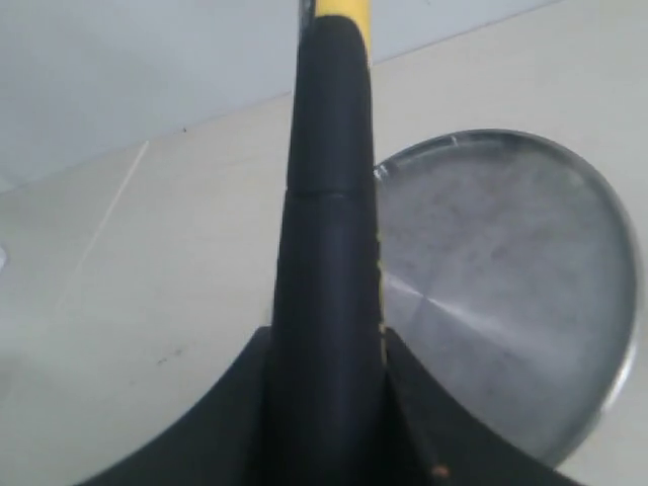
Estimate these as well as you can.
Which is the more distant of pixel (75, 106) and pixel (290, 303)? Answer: pixel (75, 106)
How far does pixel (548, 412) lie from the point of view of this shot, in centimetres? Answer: 26.0
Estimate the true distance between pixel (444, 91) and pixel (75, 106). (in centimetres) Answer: 68.3
